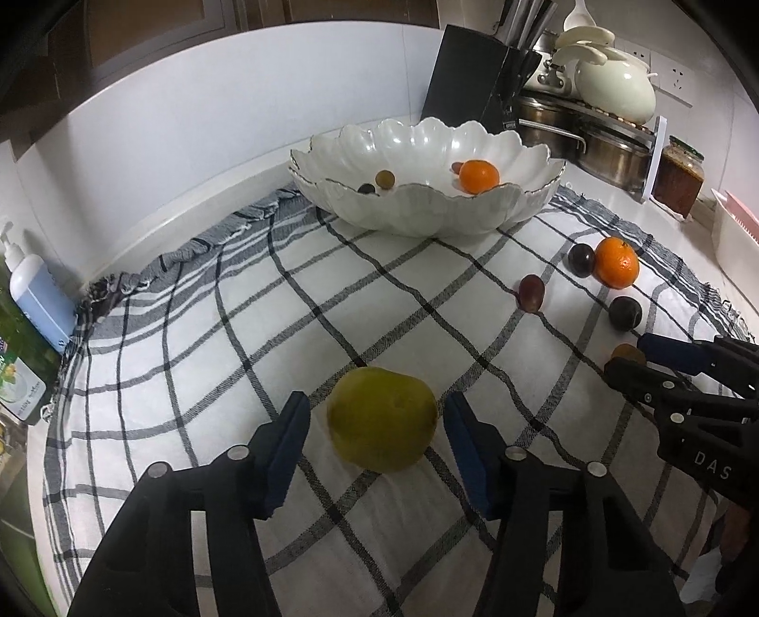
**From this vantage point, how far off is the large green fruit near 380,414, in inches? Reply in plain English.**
The estimated depth of the large green fruit near 380,414 from the camera is 4.0 inches.

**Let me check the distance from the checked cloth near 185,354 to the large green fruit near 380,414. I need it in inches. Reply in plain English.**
The estimated distance from the large green fruit near 380,414 to the checked cloth near 185,354 is 6.8 inches.

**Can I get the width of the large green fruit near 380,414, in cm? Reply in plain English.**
The width across the large green fruit near 380,414 works out to 4.4 centimeters.

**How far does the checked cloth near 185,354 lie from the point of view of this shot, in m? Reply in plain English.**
In this image, the depth of the checked cloth near 185,354 is roughly 0.189 meters.

